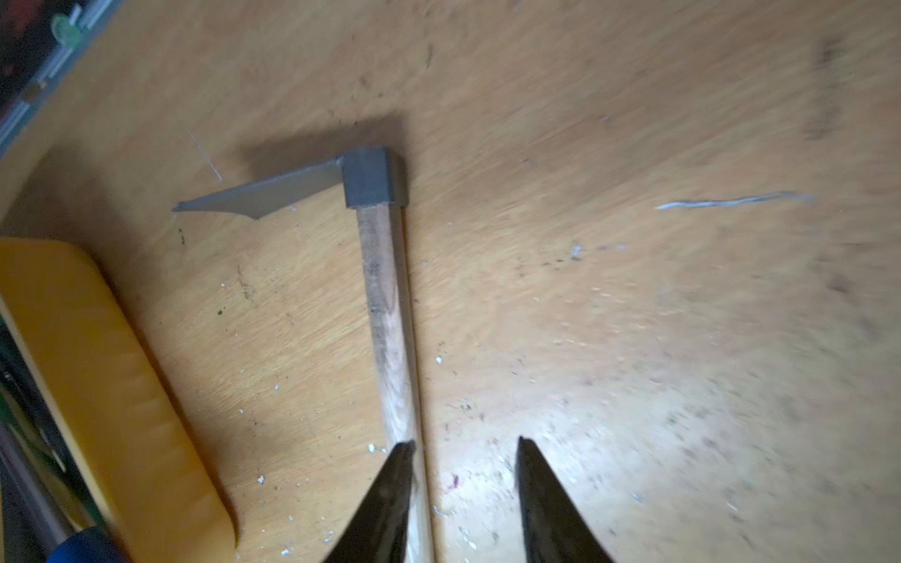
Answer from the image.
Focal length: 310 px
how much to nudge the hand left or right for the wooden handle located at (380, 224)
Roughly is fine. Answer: Left: 5 cm.
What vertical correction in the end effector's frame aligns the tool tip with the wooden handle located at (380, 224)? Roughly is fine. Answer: Up: 3 cm.
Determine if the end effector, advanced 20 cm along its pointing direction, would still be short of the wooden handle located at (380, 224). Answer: No.
